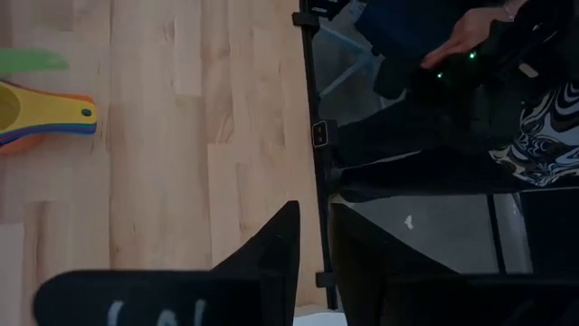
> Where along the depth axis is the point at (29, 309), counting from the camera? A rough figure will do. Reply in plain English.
It's roughly 14 inches from the lens.
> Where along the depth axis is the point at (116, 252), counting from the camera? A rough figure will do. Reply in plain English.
It's roughly 16 inches from the lens.
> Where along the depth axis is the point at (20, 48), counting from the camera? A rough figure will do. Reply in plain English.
It's roughly 15 inches from the lens.
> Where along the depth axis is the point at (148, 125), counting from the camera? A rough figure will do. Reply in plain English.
It's roughly 18 inches from the lens.
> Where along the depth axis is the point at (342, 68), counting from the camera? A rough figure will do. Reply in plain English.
It's roughly 68 inches from the lens.
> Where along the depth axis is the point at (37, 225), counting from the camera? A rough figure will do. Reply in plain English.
It's roughly 15 inches from the lens.
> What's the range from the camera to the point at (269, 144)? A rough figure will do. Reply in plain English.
Looks like 21 inches.
